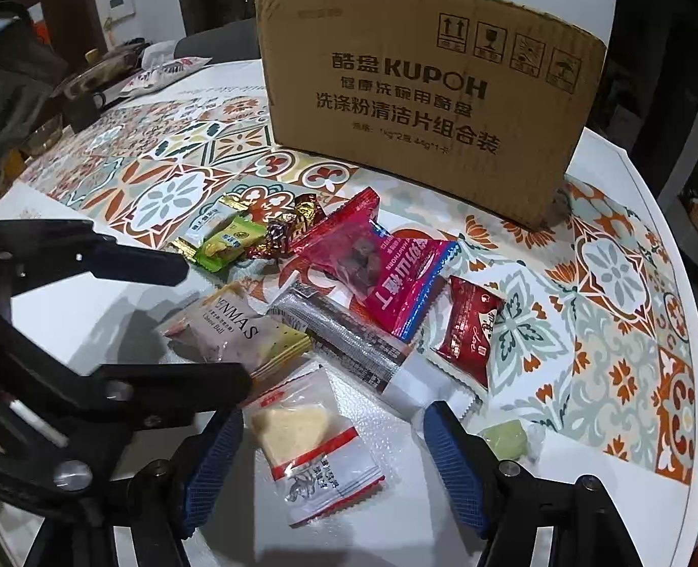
The nearer to the camera, of the spot at pixel 392,431 and the spot at pixel 165,156, is the spot at pixel 392,431.
Between the spot at pixel 300,232 and the spot at pixel 409,566, the object deeper in the scene is the spot at pixel 300,232.
The spot at pixel 433,147 appears at a camera distance of 7.6 inches.
